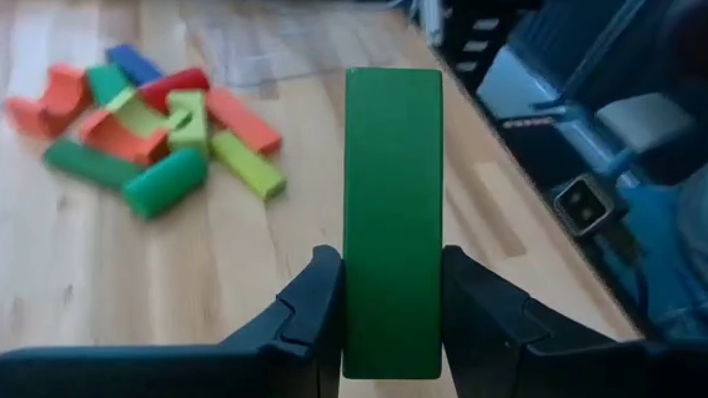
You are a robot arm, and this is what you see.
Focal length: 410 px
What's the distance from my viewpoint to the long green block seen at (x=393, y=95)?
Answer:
9.5 cm
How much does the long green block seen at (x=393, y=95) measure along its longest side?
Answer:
7.2 cm
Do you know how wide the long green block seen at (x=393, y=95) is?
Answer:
2.3 cm
